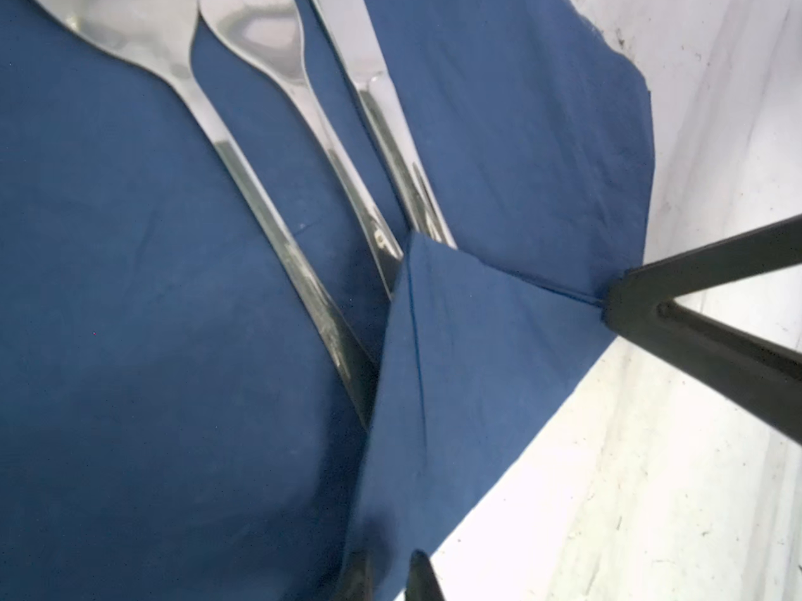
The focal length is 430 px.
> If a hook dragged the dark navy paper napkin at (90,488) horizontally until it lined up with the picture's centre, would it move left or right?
Right.
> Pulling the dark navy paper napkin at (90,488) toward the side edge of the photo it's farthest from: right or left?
Right.
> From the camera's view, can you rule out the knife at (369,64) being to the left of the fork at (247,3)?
Yes.
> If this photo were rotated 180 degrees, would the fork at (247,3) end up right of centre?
Yes.
